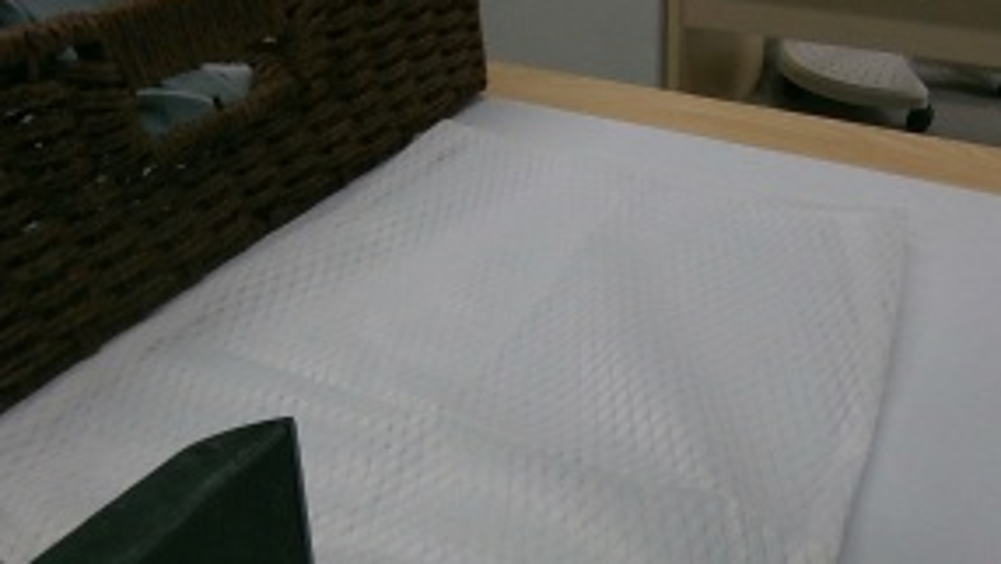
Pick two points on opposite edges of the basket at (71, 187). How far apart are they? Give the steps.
Real size ~ 11.0 cm
Edge pixels: (32, 27), (197, 279)
Size in pixels = sqrt((197 - 32)**2 + (279 - 27)**2) = 301 px
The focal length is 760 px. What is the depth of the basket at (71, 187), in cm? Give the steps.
Depth = focal length * real size / size in pixels = 760 * 11.0 / 301 = 27.8 cm
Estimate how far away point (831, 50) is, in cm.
177.1
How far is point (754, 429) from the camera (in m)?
0.262
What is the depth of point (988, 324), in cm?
30.0
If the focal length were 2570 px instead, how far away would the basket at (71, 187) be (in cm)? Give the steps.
Depth = focal length * real size / size in pixels = 2570 * 11.0 / 301 = 93.9 cm
